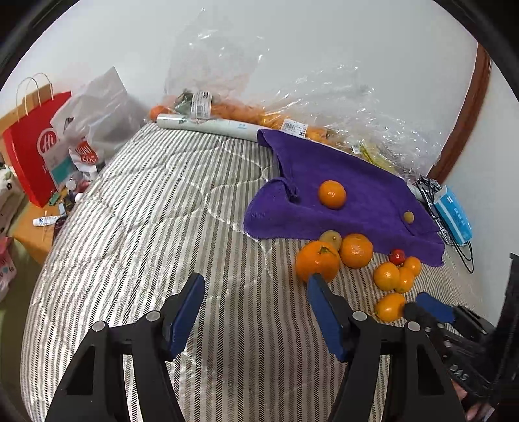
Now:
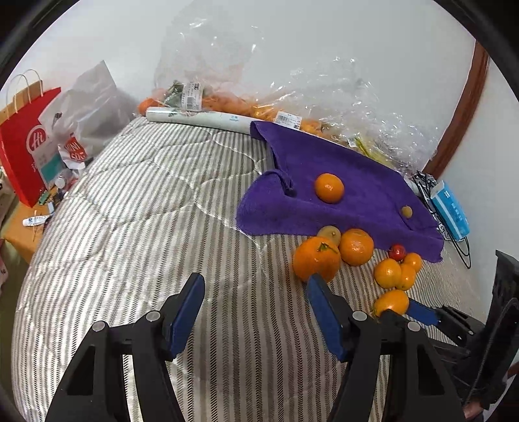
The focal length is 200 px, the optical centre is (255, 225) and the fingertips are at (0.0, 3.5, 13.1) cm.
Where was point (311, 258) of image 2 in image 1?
[312, 260]
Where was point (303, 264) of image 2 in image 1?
[304, 266]
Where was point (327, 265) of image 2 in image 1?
[327, 267]
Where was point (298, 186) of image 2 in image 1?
[303, 193]
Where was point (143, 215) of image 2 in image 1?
[157, 218]
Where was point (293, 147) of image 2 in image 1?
[298, 154]
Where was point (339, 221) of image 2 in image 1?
[342, 226]
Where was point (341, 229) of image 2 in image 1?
[342, 234]
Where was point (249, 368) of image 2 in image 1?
[252, 360]
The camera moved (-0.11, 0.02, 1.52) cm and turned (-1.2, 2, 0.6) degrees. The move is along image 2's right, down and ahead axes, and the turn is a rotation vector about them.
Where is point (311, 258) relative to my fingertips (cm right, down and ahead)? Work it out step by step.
Match in image 1: (312, 260)
Lens distortion: small
Corrected for the turn = (312, 260) rotated by (1.2, -2, -0.6) degrees = (305, 255)
Disparity in x = 305 - 311 = -6 px, too small to triangulate
Depth ≈ 15.5 cm
Right of the camera ≈ 4.5 cm
Down from the camera ≈ 2.7 cm
Offset = (right, down, depth) - fingertips = (4.5, 2.7, 15.5) - (0.0, 3.5, 13.1) = (4.5, -0.8, 2.4) cm
Between the fingers? no
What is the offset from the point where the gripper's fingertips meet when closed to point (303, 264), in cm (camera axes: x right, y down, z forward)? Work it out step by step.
Match in image 1: (304, 266)
Lens distortion: small
Corrected for the turn = (304, 266) rotated by (1.2, -2, -0.6) degrees = (297, 261)
Disparity in x = 297 - 303 = -6 px, too small to triangulate
Depth ≈ 15.8 cm
Right of the camera ≈ 3.9 cm
Down from the camera ≈ 3.2 cm
Offset = (right, down, depth) - fingertips = (3.9, 3.2, 15.8) - (0.0, 3.5, 13.1) = (3.9, -0.3, 2.7) cm
Between the fingers? no
